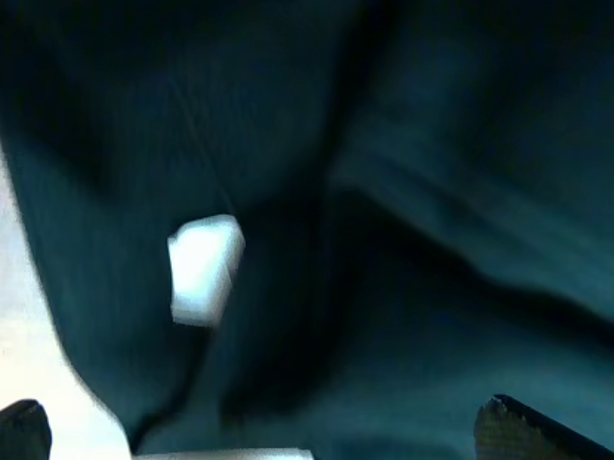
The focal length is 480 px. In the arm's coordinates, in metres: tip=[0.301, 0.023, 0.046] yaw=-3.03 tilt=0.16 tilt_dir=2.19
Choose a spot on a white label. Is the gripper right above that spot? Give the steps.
White label: pixel (206, 268)
Where the gripper would land: (247, 281)
Offset right in the picture ~ -0.011 m
Offset up in the picture ~ -0.003 m
Picture right, in the arm's axes = (cos(yaw), sin(yaw)) = (cos(-3.03), sin(-3.03)) = (-0.994, -0.111)
Picture up, in the arm's axes = (-sin(yaw), cos(yaw)) = (0.111, -0.994)
Move = offset right * picture right + offset up * picture up = -0.011 * (-0.994, -0.111) + (-0.003) * (0.111, -0.994) = (0.011, 0.004) m
Goal = tip + move = (0.301, 0.023) + (0.011, 0.004) = (0.312, 0.027) m
Length of the move = sqrt(0.011**2 + 0.004**2) = 0.012 m
Lined up (within 0.02 m)? 0.012 < 0.02, so yes
